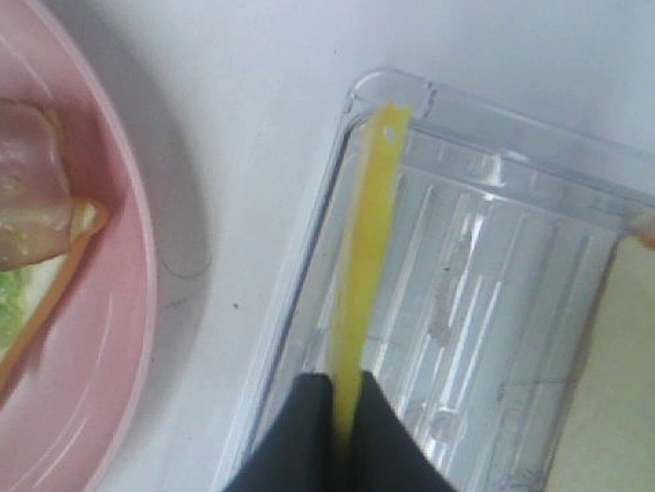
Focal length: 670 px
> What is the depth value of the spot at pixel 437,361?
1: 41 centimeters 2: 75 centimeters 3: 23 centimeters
3
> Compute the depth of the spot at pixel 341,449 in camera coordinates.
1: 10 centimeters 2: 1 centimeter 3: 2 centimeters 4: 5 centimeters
1
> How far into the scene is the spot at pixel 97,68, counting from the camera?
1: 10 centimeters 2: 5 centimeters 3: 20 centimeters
3
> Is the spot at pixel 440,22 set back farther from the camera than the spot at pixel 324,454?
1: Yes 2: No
1
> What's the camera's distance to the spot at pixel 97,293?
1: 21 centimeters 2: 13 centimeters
1
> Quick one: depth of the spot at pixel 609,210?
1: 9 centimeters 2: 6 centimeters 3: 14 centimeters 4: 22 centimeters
4
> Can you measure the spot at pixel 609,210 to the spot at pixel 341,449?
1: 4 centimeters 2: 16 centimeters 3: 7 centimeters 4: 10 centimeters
2
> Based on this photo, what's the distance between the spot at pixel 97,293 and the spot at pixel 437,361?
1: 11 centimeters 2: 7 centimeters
1
